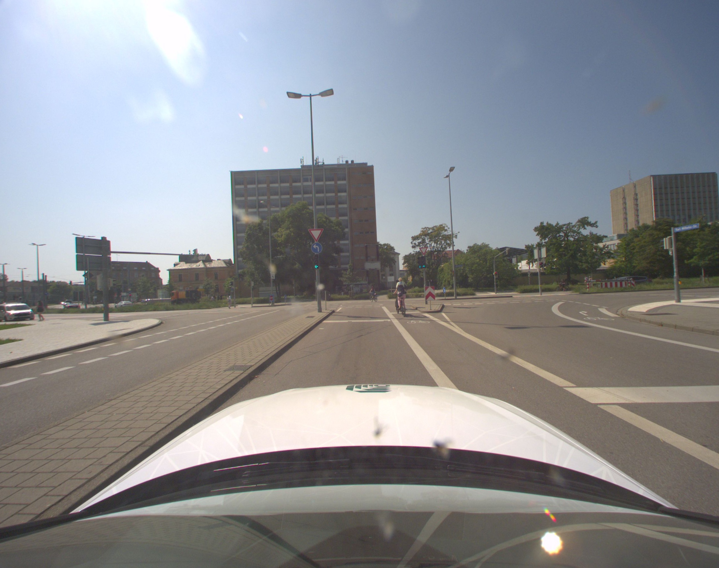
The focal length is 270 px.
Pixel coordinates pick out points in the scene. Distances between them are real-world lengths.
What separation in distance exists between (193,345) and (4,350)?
22.5 feet

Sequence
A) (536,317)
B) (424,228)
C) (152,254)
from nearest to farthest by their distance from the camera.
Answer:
(536,317), (152,254), (424,228)

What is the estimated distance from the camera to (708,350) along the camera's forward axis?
5524 mm

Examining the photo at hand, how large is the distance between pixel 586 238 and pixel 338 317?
166 ft

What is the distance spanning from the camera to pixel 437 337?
769 centimetres

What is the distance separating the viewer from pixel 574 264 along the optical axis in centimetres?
4268

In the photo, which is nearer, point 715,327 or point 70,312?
point 715,327

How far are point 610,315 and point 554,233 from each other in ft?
151

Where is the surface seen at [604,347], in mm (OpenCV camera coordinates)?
(5453, 1451, 6116)

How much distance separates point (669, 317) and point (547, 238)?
4491 cm

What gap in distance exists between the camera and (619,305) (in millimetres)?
13239

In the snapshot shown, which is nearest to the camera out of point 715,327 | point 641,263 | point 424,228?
point 715,327

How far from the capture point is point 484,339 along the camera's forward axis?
23.9 feet

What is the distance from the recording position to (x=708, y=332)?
23.6 ft

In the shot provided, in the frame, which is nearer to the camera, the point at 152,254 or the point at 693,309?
the point at 693,309

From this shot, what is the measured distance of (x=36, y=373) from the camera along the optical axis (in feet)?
18.5

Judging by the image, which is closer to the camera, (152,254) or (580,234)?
(152,254)

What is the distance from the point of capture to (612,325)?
8881 mm

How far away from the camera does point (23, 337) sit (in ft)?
41.7

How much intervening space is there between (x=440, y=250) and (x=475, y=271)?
2803cm

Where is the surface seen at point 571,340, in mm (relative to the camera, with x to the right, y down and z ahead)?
(5217, 1460, 6793)

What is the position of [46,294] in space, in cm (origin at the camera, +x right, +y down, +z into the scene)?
(-6418, 240, 5430)

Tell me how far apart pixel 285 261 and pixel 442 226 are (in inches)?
1604
